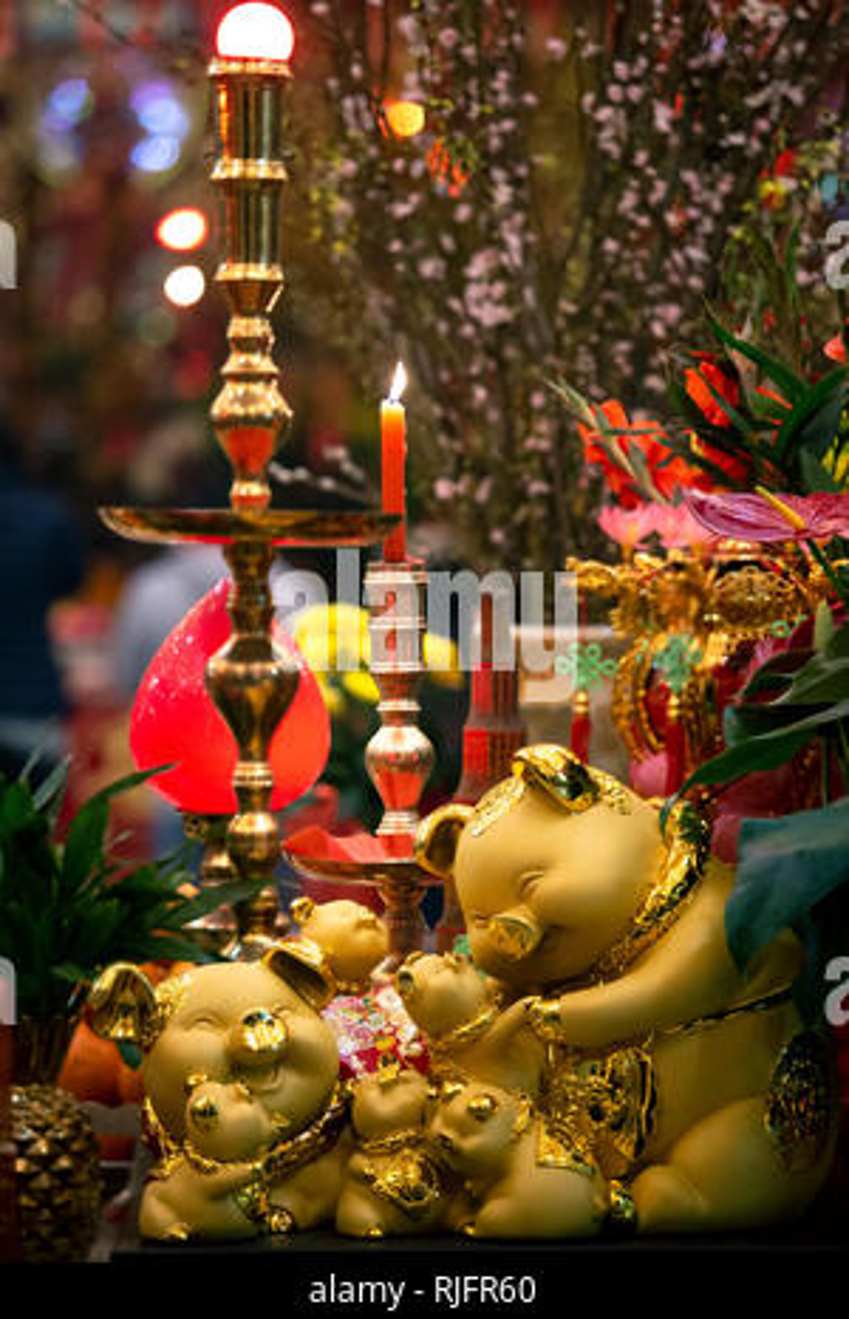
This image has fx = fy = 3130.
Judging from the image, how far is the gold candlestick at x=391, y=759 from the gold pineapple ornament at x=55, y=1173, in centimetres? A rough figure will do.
34 cm
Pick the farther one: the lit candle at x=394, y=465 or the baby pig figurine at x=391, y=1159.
The lit candle
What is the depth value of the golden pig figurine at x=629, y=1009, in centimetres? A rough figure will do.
157 cm
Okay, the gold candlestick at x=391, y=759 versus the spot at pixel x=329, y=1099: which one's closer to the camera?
The spot at pixel x=329, y=1099
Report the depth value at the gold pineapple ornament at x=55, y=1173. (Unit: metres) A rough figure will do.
1.61 m
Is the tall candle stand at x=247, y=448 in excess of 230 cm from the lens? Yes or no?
No
